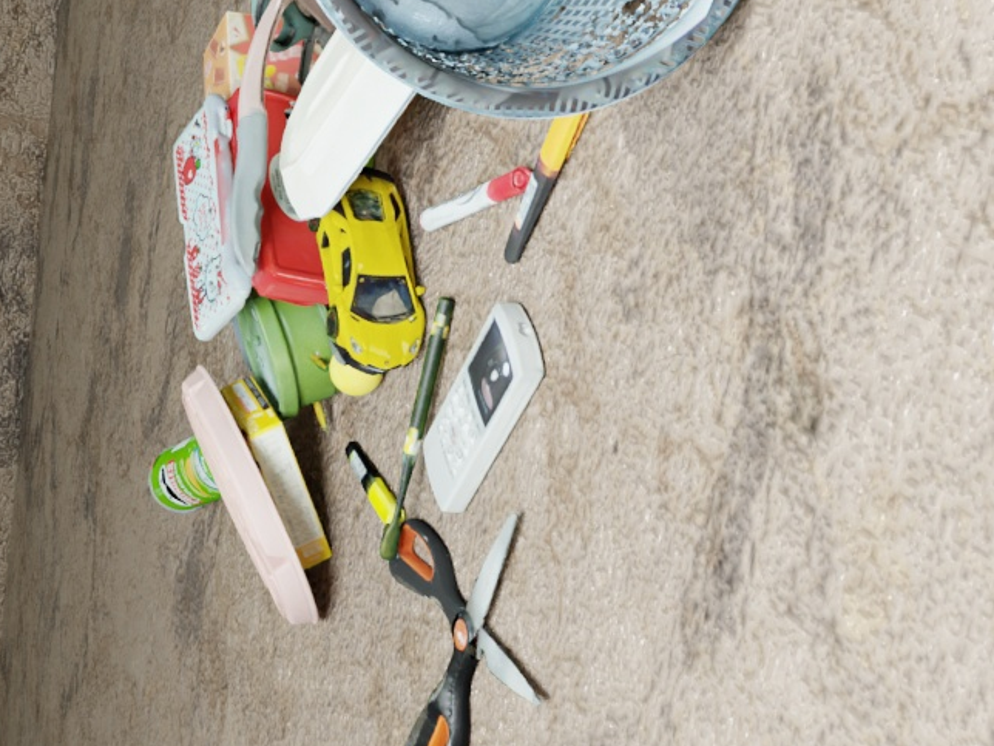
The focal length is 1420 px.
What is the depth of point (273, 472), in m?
1.125
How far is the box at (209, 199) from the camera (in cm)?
111.2
